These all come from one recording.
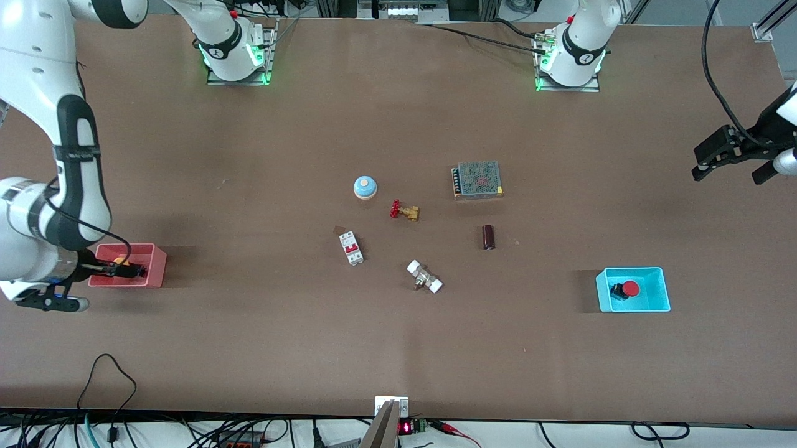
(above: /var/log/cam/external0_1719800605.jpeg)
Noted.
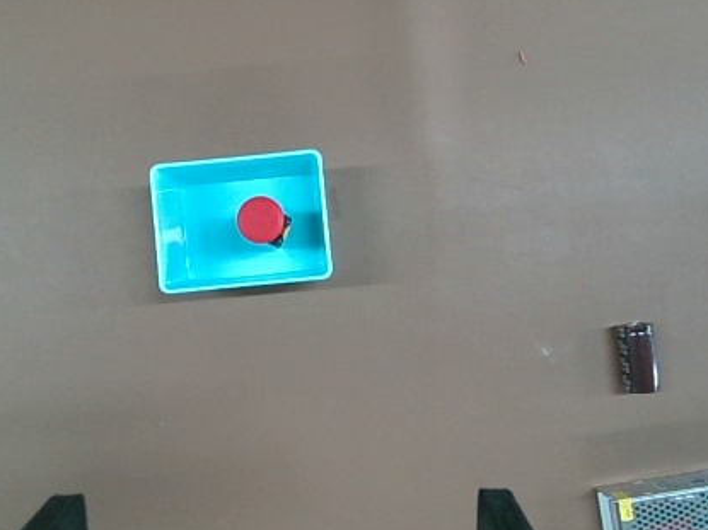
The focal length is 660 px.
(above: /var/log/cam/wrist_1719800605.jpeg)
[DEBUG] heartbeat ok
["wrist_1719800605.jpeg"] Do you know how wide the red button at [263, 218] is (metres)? That'd be about 0.043 metres.
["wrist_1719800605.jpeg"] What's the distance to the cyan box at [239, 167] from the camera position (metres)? Maybe 0.572 metres.
